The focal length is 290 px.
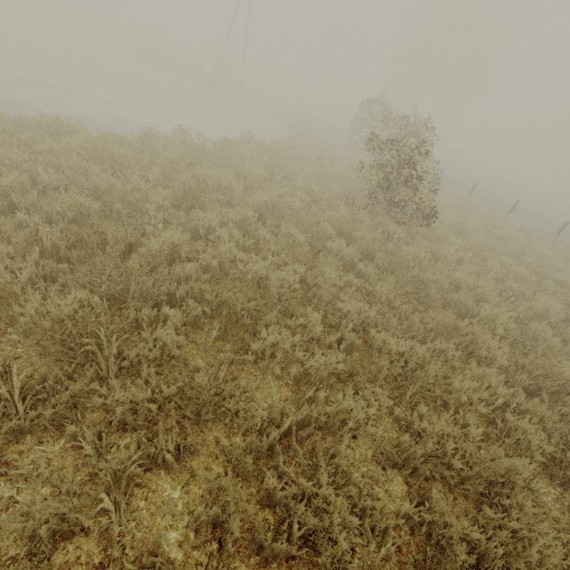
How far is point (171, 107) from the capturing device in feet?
60.3

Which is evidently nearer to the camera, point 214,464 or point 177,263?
point 214,464

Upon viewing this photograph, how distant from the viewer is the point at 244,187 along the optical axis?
8563mm

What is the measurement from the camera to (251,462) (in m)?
2.41

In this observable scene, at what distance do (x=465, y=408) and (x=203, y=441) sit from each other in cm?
333

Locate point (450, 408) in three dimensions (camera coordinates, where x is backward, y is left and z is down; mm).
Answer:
(-3812, -2153, 1602)

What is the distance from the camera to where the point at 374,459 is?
3.13m

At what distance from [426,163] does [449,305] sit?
4.57m

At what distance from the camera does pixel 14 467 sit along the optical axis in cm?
228

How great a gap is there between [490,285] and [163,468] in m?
6.83

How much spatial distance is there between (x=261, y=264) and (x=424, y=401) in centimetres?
295

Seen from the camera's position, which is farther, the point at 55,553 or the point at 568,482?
the point at 568,482

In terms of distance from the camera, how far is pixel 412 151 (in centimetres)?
843

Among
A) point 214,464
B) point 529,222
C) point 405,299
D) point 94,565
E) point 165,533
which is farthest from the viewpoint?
point 529,222

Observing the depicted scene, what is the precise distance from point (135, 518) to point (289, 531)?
3.96 feet

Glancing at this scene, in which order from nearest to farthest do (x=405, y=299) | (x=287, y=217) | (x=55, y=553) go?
1. (x=55, y=553)
2. (x=405, y=299)
3. (x=287, y=217)

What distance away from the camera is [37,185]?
553 centimetres

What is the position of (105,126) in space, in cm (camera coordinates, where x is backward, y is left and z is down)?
(-1066, 647, -570)

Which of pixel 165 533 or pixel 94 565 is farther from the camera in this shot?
pixel 165 533

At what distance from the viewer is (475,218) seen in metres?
12.9

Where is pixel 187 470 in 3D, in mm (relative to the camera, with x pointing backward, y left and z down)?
(-2578, 855, 1624)
